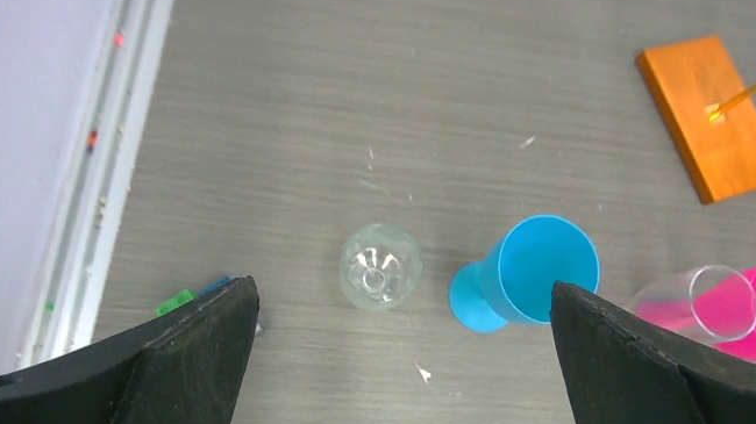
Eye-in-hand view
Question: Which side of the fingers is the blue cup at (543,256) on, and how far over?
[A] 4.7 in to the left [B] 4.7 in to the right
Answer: [B]

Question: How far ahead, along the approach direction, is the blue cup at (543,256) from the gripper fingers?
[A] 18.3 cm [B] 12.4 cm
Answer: [A]

